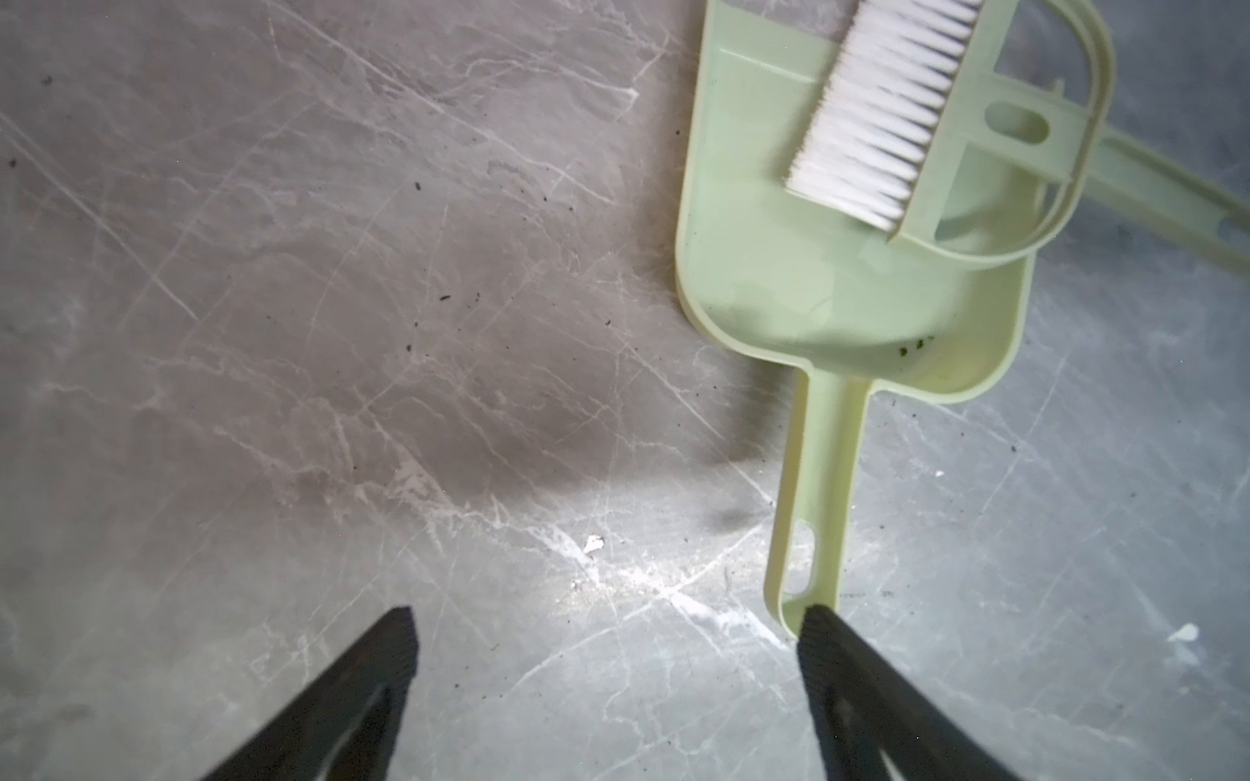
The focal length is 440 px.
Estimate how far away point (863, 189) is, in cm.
14.7
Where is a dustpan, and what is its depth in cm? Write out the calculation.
Pixel: (796, 288)
Edge pixels: (684, 308), (1015, 352)
Apparent span = sqrt((1015 - 684)^2 + (352 - 308)^2) = 334 px
True span: about 11.2 cm
Depth = focal length * true span / apparent span = 440 * 11.2 / 334 = 14.8 cm
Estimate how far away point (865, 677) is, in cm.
7.7
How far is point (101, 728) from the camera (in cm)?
15.8
